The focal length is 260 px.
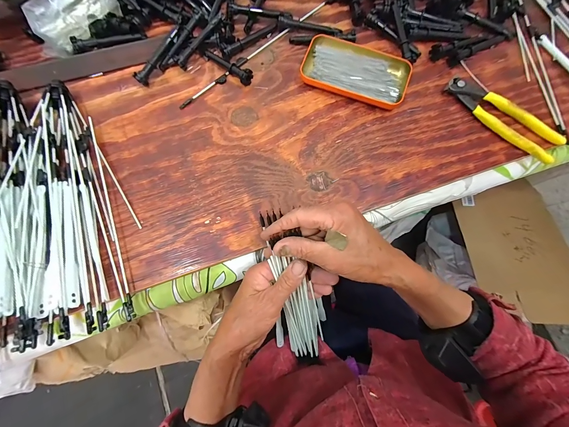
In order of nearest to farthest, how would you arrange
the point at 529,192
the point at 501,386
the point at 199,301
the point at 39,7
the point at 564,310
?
the point at 501,386
the point at 39,7
the point at 199,301
the point at 564,310
the point at 529,192

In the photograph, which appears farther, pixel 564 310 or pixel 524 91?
pixel 564 310

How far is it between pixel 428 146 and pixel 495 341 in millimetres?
241

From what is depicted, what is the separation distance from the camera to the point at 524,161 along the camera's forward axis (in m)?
0.369

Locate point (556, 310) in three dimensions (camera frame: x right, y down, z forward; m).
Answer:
(0.708, 0.252, 0.671)

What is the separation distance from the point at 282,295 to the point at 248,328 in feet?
0.157

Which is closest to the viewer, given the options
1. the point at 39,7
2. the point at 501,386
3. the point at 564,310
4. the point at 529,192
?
the point at 501,386

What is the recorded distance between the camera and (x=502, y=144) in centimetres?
35.1

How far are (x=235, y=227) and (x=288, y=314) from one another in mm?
198

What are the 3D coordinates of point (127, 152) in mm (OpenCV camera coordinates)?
(-211, -82, 347)

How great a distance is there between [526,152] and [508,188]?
64.6 cm

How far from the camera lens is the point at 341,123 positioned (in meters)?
0.359

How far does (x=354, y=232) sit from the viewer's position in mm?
248

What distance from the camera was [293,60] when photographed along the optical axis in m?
0.383

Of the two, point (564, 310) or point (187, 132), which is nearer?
point (187, 132)

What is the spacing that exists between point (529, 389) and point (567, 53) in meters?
0.472

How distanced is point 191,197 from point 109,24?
0.937 ft

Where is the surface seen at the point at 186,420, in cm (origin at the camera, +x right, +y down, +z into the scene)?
(-10.4, 22.1, 27.5)

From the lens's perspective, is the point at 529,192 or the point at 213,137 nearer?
the point at 213,137

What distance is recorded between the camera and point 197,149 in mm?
348

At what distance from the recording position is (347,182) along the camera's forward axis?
1.109 feet

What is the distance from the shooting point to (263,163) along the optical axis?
342mm

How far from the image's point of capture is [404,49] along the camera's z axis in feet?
1.205
